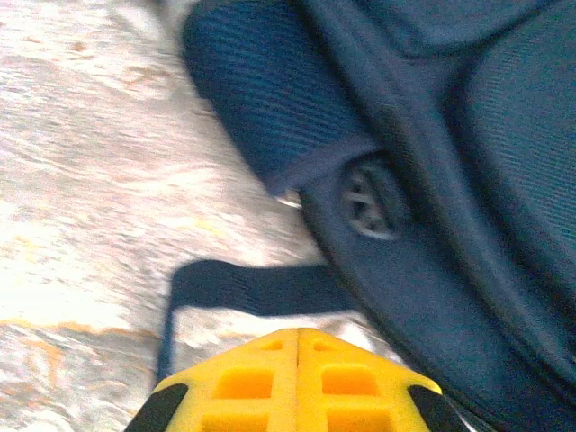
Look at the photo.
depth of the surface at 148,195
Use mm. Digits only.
155
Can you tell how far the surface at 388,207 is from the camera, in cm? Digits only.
14.8
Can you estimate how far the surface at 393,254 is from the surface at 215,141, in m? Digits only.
0.097
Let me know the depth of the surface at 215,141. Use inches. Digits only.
6.6
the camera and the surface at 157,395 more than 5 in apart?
No
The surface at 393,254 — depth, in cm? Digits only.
15.3
